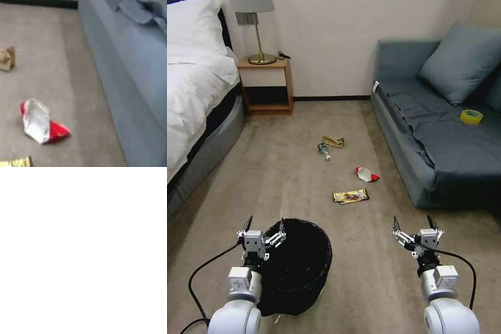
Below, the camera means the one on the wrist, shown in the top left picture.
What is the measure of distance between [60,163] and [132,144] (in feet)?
0.625

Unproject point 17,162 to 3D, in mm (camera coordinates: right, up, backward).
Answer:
(-169, -149, -666)

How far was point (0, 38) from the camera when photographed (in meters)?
1.337

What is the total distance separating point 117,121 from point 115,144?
0.056m

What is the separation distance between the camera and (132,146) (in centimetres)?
70.5

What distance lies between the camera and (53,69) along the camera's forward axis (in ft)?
3.742

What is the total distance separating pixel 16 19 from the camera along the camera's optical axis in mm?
1600

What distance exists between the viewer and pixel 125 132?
75.8 cm

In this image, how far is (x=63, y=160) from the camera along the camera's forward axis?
72.8cm

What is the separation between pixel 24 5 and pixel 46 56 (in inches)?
27.08

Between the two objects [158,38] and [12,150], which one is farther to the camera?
[12,150]

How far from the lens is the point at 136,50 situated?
619 mm

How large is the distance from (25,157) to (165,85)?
15.42 inches

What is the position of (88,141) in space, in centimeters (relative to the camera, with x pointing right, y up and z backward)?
(1.2, -12.9, -80.5)

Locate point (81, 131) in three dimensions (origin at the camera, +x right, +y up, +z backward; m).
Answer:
(-0.010, -0.111, -0.838)

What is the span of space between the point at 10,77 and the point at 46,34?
468 millimetres

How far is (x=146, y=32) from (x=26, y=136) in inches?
15.81

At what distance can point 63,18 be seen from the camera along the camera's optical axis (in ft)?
5.666

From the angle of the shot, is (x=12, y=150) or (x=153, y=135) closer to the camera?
(x=153, y=135)

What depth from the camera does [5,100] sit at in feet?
2.996
